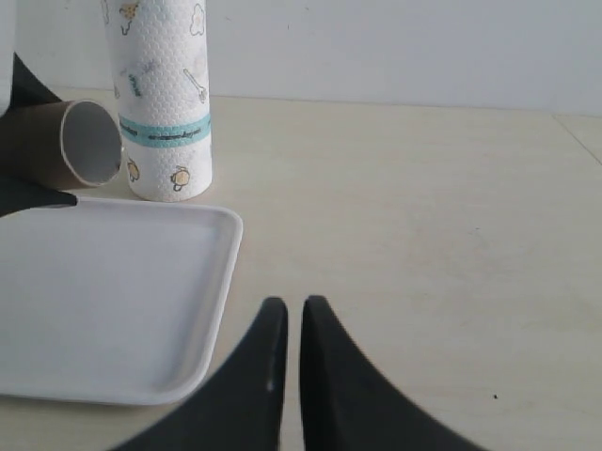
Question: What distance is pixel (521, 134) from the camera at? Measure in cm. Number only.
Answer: 60.6

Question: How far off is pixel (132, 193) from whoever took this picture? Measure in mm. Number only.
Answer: 459

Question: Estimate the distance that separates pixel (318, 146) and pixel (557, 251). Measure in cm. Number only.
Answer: 27.6

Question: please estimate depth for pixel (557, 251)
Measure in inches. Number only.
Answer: 16.2

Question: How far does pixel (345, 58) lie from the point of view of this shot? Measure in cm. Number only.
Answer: 62.9

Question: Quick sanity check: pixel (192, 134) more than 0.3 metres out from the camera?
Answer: yes

